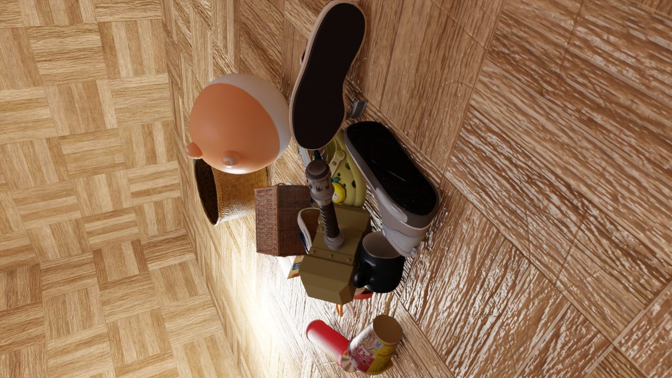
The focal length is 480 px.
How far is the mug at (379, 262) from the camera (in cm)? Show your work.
Opposite edges: (381, 232), (368, 289)
Actual span parallel to the image plane ≈ 11.4 cm
Span in the image = √((381 - 368)² + (289 - 232)²) = 58 px
Distance = focal length × actual span / span in the image = 480 × 11.4 / 58 = 94.3 cm
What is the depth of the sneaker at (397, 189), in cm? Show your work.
Opposite edges: (359, 121), (414, 255)
Actual span parallel to the image plane ≈ 26.5 cm
Span in the image = √((414 - 359)² + (255 - 121)²) = 145 px
Distance = focal length × actual span / span in the image = 480 × 26.5 / 145 = 87.7 cm
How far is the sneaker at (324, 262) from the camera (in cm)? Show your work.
Opposite edges: (335, 203), (335, 303)
Actual span parallel to the image plane ≈ 23.2 cm
Span in the image = 303 - 203 = 100 px
Distance = focal length × actual span / span in the image = 480 × 23.2 / 100 = 111.4 cm
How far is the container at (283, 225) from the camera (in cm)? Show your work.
Opposite edges: (283, 184), (283, 257)
Actual span parallel to the image plane ≈ 19.4 cm
Span in the image = 257 - 184 = 73 px
Distance = focal length × actual span / span in the image = 480 × 19.4 / 73 = 127.6 cm
